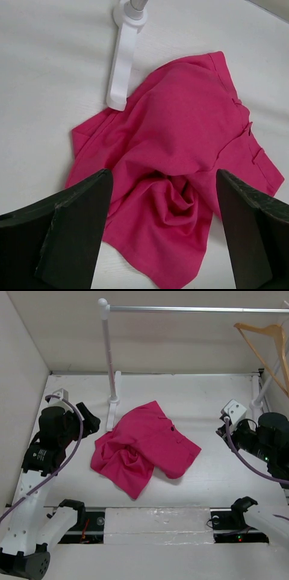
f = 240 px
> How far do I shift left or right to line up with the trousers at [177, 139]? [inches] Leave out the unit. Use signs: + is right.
0.5
